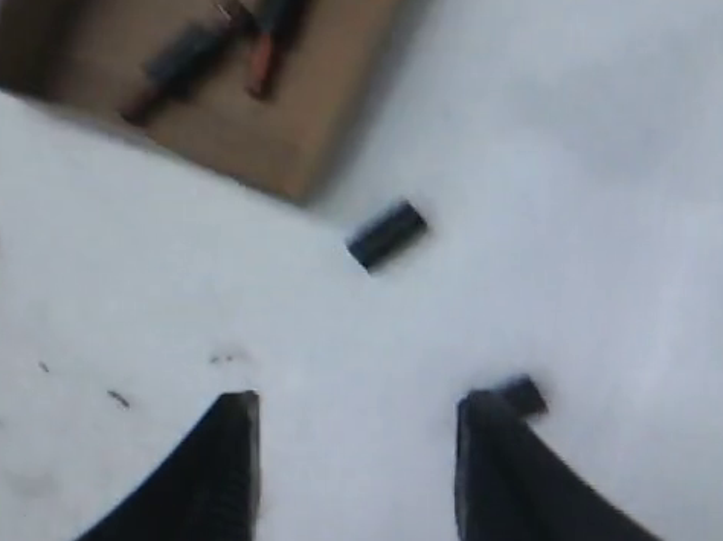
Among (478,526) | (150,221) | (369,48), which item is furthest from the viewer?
(150,221)

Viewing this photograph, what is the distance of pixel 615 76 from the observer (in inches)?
12.69

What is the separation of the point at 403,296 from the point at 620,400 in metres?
0.103

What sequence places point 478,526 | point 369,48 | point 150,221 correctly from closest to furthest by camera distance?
1. point 478,526
2. point 369,48
3. point 150,221

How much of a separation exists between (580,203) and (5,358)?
26.5cm

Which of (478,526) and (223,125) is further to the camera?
(223,125)

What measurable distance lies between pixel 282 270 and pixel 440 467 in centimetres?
11.1

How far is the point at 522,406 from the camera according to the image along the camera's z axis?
315mm

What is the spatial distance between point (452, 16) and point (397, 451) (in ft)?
0.637

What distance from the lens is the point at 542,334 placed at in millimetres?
326

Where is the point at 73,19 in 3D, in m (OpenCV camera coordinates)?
(-0.130, -0.114, 0.332)

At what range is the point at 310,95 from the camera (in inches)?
12.85

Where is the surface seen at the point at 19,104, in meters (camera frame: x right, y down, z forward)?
(-0.155, -0.075, 0.334)

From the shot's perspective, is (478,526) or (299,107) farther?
(299,107)

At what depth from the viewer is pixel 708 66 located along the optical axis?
320 millimetres

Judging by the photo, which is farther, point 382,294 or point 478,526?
point 382,294

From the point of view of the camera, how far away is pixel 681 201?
32.2 centimetres

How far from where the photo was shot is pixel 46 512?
1.114ft

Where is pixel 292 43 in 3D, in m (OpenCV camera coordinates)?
(-0.031, -0.101, 0.327)

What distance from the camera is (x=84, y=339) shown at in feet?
1.100

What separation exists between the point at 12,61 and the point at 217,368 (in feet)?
0.515

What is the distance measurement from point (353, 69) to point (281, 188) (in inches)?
2.37

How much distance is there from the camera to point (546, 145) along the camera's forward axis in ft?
1.064
